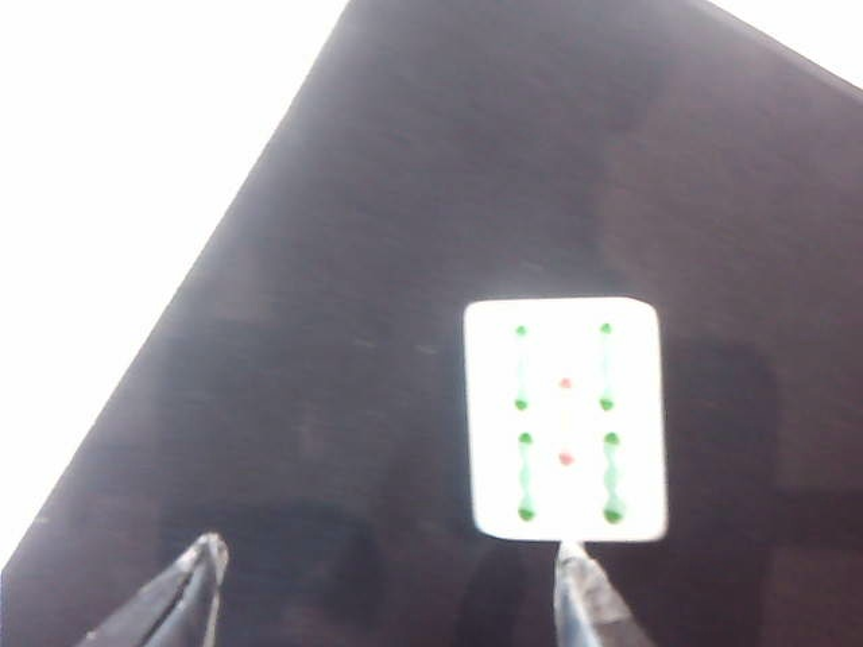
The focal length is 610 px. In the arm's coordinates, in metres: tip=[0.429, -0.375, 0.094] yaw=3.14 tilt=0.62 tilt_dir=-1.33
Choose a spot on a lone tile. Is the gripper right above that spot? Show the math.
Lone tile: at (567, 418)
Where the gripper would land: (435, 509)
Offset right in the image ≈ 0.028 m
Offset up in the image ≈ 0.023 m
Image right, in the arm's axes = (cos(yaw), sin(yaw)) = (cos(3.14), sin(3.14)) = (-1.000, 0.002)
Image up, in the arm's axes = (-sin(yaw), cos(yaw)) = (-0.002, -1.000)
Move = offset right × image right + offset up × image up = 0.028 × (-1.000, 0.002) + 0.023 × (-0.002, -1.000) = (-0.028, -0.023) m
Goal = tip + move = (0.429, -0.375) + (-0.028, -0.023) = (0.401, -0.398) m
Length of the move = √((-0.028)² + (-0.023)²) = 0.036 m
Lined up (within 0.02 m)? 0.036 ≥ 0.02, so no
